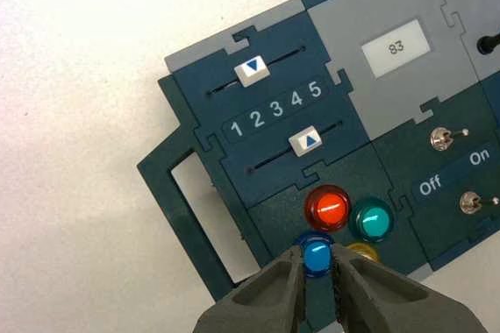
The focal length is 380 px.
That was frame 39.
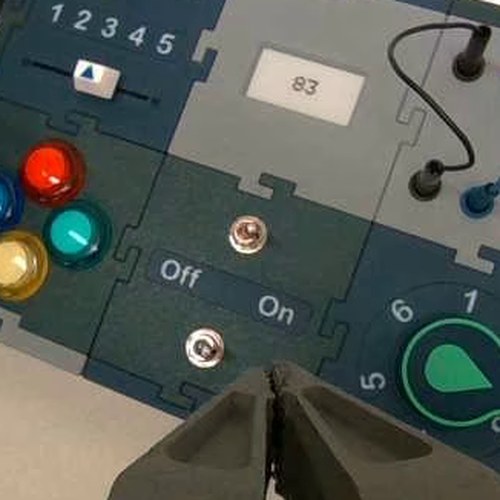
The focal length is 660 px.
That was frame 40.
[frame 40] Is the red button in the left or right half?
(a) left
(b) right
a
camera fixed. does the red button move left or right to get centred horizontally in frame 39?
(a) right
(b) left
b
